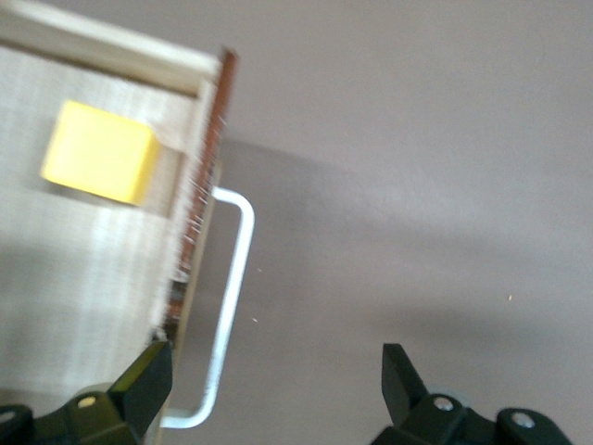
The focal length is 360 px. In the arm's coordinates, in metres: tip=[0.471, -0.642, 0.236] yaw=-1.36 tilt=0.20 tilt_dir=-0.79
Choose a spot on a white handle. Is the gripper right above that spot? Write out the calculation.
White handle: pixel (176, 417)
Where the gripper would land: (254, 287)
Error right in the picture ~ -0.061 m
Error up in the picture ~ -0.067 m
Picture right, in the arm's axes = (cos(yaw), sin(yaw)) = (cos(-1.36), sin(-1.36)) = (0.209, -0.978)
Picture up, in the arm's axes = (-sin(yaw), cos(yaw)) = (0.978, 0.209)
Move = error right * picture right + error up * picture up = -0.061 * (0.209, -0.978) + (-0.067) * (0.978, 0.209) = (-0.078, 0.046) m
New position = tip + move = (0.471, -0.642) + (-0.078, 0.046) = (0.393, -0.596) m
Length of the move = sqrt((-0.078)**2 + 0.046**2) = 0.091 m
Lined up (within 0.02 m)? 0.091 >= 0.02, so no
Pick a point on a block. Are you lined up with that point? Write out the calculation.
Block: pixel (102, 153)
Where the gripper would land: (254, 287)
Error right in the picture ~ -0.098 m
Error up in the picture ~ 0.110 m
Picture right, in the arm's axes = (cos(yaw), sin(yaw)) = (cos(-1.36), sin(-1.36)) = (0.209, -0.978)
Picture up, in the arm's axes = (-sin(yaw), cos(yaw)) = (0.978, 0.209)
Move = error right * picture right + error up * picture up = -0.098 * (0.209, -0.978) + 0.110 * (0.978, 0.209) = (0.087, 0.119) m
New position = tip + move = (0.471, -0.642) + (0.087, 0.119) = (0.558, -0.523) m
Length of the move = sqrt(0.087**2 + 0.119**2) = 0.147 m
Lined up (within 0.02 m)? 0.147 >= 0.02, so no
